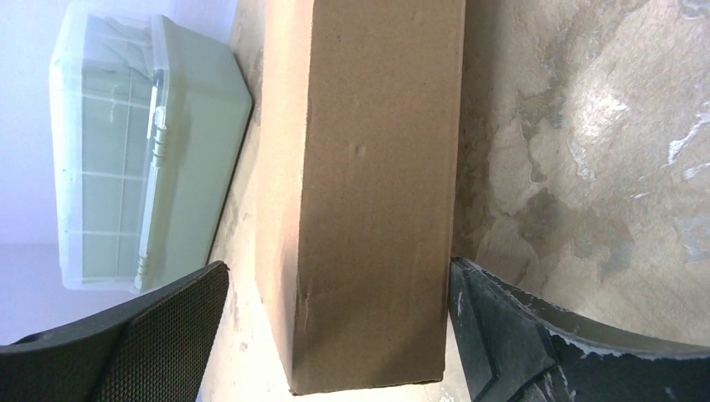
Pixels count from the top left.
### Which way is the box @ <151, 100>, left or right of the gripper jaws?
left

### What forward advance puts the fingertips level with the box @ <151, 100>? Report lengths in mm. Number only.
290

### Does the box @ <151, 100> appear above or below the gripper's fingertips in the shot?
above

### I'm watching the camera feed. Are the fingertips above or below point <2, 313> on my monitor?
above

